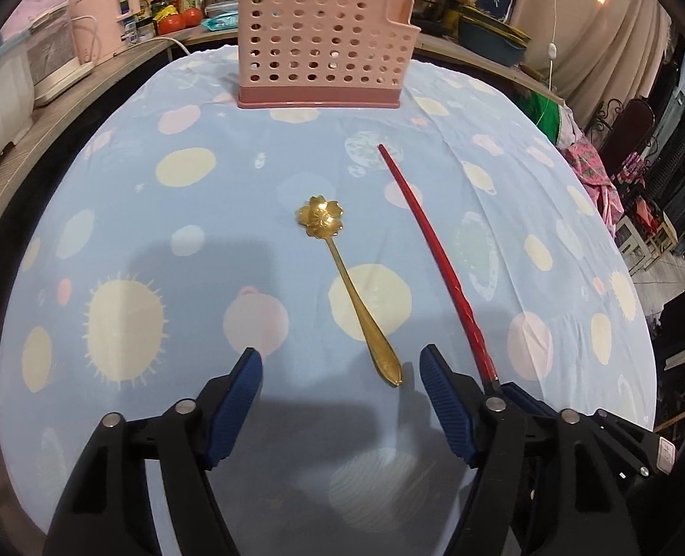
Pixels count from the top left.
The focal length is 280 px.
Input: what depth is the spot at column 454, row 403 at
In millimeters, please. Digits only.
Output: 80
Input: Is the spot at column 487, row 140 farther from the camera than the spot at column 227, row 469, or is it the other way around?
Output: spot at column 487, row 140
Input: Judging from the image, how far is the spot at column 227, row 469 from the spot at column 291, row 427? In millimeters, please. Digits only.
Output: 40
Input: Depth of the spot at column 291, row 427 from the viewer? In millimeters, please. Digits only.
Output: 117
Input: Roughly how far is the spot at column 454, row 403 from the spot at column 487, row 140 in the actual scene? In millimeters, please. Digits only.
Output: 316
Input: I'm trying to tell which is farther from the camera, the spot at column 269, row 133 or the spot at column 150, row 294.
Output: spot at column 269, row 133
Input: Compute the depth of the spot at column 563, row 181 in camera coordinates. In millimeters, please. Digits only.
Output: 273
